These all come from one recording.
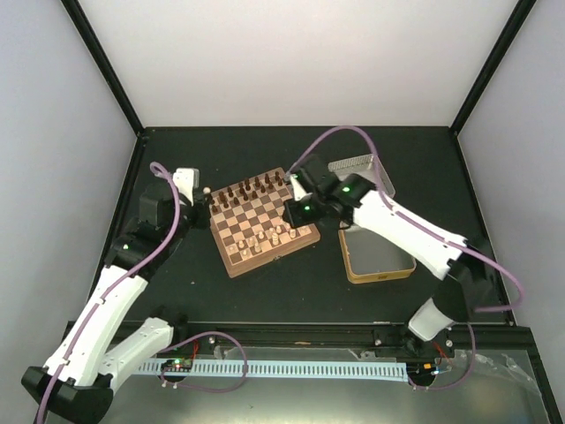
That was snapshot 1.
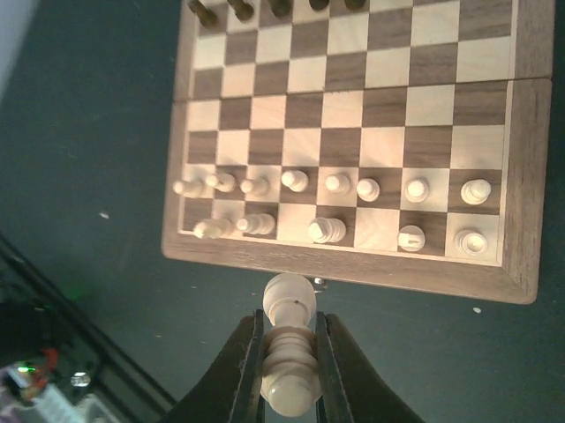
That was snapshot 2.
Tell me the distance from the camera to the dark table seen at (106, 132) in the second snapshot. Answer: 0.383 m
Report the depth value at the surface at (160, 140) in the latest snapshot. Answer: 0.354 m
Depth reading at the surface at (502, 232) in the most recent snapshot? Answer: 0.219 m
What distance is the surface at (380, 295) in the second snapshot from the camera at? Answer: 0.269 m
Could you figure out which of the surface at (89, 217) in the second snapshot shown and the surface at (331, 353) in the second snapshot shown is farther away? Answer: The surface at (89, 217) in the second snapshot shown
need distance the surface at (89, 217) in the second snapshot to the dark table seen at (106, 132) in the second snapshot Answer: 0.098 m
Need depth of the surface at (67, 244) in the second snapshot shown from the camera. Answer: 0.399 m
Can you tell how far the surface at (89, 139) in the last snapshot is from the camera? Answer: 0.393 m
